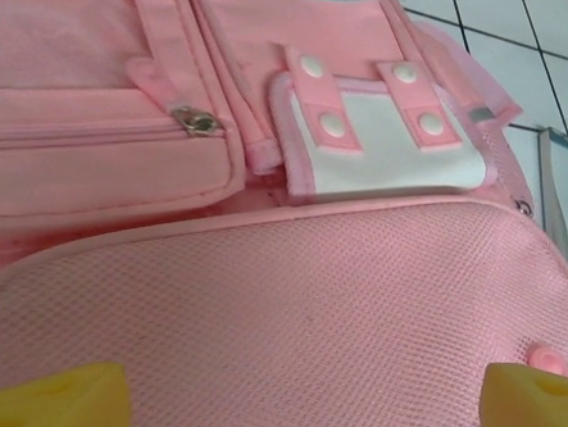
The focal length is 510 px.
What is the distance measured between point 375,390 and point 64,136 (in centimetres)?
12.3

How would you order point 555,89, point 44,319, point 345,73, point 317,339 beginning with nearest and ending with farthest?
point 44,319 → point 317,339 → point 345,73 → point 555,89

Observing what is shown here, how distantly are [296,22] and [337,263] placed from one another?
141 mm

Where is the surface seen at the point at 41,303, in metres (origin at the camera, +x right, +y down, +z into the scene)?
(-0.058, 0.021, 0.122)

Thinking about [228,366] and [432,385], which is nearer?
[228,366]

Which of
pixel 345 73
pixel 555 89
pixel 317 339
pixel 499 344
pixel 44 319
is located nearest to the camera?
pixel 44 319

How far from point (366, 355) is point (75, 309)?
0.083 meters

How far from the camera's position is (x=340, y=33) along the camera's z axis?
260 mm

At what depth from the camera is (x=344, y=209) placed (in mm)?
175

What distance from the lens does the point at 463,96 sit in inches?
11.08

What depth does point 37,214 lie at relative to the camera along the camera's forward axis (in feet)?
0.465

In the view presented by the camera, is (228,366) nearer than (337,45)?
Yes

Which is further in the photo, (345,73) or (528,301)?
(345,73)

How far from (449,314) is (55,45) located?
0.175 metres

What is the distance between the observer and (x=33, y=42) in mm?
188

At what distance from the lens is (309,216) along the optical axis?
16.7cm

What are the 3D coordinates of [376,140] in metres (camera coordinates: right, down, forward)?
(0.041, -0.033, 0.224)

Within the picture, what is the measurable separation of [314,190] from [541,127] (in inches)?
13.36

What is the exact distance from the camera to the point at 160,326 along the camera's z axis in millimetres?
132

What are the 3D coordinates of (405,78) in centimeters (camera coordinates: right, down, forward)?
(6.2, -6.9, 25.5)

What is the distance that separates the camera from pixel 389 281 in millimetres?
171

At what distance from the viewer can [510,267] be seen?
0.198 m

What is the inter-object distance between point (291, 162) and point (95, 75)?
3.16 inches
